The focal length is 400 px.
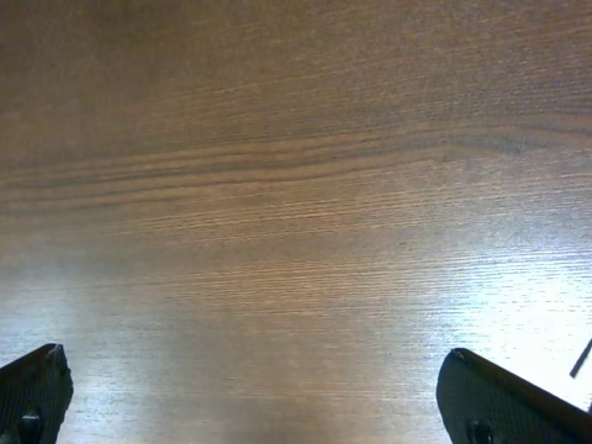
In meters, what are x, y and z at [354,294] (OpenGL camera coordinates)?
(0.043, -0.054, -0.305)

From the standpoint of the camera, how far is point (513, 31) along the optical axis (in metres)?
0.26

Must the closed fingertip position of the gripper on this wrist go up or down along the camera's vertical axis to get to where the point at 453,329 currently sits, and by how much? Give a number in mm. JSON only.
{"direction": "down", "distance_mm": 44}

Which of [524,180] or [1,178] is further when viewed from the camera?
[1,178]

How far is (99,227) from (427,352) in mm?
276

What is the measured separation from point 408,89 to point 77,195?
264 mm

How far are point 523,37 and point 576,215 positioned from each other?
0.387ft

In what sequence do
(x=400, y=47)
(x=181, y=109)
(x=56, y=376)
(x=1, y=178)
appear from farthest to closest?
(x=1, y=178) > (x=181, y=109) > (x=400, y=47) > (x=56, y=376)

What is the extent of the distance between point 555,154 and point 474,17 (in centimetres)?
10.1

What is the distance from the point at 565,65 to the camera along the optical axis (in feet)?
0.85

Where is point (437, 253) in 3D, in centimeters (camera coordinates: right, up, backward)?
(9.8, -2.2, -29.3)

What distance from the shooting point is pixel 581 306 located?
0.29 metres

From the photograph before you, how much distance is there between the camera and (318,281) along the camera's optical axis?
306 mm

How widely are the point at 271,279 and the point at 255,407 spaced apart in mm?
118

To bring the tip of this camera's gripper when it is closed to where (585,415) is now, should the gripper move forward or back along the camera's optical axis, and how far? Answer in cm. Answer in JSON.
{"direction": "back", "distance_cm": 2.6}

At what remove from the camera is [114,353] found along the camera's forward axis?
0.34 meters

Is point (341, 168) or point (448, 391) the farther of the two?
point (341, 168)

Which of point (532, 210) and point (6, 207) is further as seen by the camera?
point (6, 207)

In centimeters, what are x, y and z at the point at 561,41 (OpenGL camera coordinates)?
(15.9, 10.9, -25.6)

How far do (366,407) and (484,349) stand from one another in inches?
3.91

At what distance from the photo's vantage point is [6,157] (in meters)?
0.31

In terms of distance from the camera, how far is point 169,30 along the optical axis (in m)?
0.28

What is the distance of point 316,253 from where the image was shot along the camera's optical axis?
0.989 ft

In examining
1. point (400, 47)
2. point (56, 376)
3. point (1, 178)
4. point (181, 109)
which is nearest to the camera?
point (56, 376)

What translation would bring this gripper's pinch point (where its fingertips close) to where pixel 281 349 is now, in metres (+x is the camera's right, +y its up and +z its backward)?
(-0.002, -0.068, -0.228)

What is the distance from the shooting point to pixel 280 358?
32.4cm

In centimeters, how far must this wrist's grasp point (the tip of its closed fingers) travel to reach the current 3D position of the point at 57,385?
4.4
